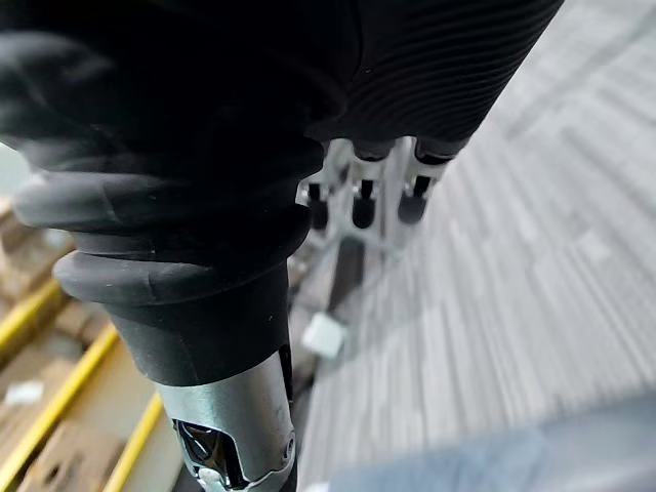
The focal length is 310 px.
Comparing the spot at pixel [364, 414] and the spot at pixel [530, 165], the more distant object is the spot at pixel [364, 414].
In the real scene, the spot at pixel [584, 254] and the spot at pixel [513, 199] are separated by 29.9 cm, point to point.
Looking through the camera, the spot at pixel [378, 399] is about 101.3 cm away.
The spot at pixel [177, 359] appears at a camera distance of 6.2 cm.
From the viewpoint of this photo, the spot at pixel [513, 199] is 88.1 cm away.
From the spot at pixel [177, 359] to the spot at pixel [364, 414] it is 111.2 cm.
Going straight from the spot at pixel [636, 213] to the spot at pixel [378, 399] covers 80.3 cm.
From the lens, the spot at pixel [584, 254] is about 62.9 cm away.
